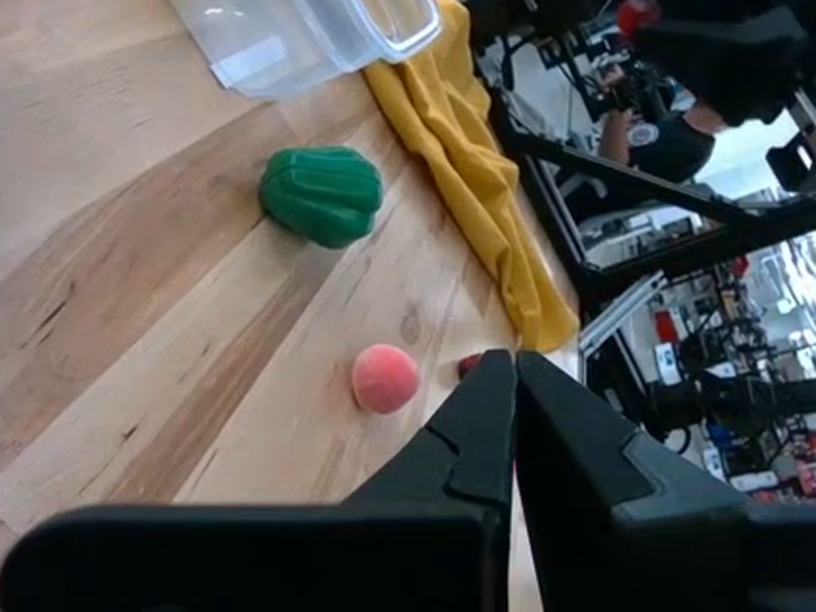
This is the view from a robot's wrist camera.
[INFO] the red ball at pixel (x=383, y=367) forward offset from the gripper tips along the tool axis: 17.2 centimeters
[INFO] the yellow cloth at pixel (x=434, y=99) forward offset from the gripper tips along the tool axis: 43.3 centimeters
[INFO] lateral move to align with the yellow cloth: left by 3.9 centimeters
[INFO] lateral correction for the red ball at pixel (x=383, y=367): left
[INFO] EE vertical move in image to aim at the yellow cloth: up
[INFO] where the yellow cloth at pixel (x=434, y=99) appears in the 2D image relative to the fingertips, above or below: above
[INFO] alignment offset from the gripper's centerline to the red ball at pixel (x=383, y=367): left by 5.2 centimeters / down by 9.0 centimeters
